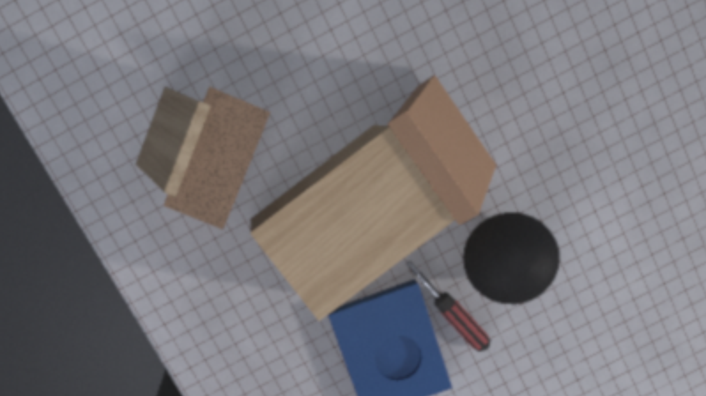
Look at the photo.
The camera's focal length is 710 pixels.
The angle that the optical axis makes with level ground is 80 deg.
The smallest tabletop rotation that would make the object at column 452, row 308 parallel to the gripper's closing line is 47 deg.
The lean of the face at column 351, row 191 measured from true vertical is 90 deg.
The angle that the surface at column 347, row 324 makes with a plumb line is 90 deg.
